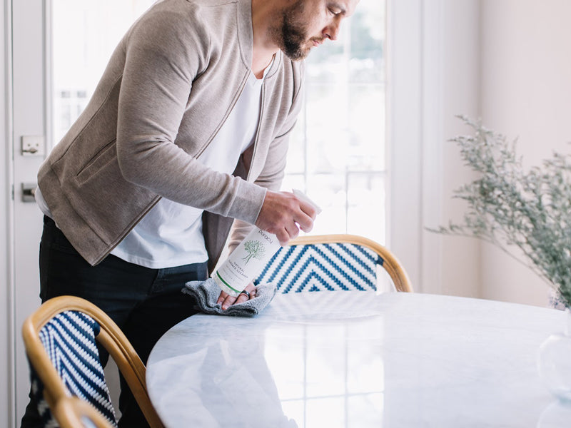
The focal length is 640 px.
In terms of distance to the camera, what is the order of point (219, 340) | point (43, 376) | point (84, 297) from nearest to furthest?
1. point (43, 376)
2. point (219, 340)
3. point (84, 297)

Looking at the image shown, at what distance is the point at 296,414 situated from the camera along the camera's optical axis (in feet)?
2.68

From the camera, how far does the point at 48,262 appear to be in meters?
1.38

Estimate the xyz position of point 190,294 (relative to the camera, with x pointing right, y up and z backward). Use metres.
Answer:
(-0.20, -0.17, -1.34)

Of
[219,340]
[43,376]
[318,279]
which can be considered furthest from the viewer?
[318,279]

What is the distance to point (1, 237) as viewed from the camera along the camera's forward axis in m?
2.23

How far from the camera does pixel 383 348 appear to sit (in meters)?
1.09

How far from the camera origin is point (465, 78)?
8.44 feet

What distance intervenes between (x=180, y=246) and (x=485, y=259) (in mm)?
1579

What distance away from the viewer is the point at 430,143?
2.55m

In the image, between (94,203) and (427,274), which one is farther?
(427,274)

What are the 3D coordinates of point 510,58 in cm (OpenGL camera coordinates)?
(84, 58, -241)

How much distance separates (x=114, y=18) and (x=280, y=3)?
3.92 feet

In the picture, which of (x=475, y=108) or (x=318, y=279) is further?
(x=475, y=108)

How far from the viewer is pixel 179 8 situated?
1.19 metres

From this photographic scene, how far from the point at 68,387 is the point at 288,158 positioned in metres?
1.71

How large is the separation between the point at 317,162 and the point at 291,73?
3.40ft

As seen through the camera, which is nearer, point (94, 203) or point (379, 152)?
point (94, 203)

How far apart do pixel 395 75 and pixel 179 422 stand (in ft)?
6.53

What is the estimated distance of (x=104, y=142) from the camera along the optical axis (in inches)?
51.6

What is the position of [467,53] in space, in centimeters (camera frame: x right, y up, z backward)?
(73, 64, -257)

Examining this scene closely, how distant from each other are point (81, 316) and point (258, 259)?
36cm

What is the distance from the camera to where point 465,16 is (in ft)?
8.35
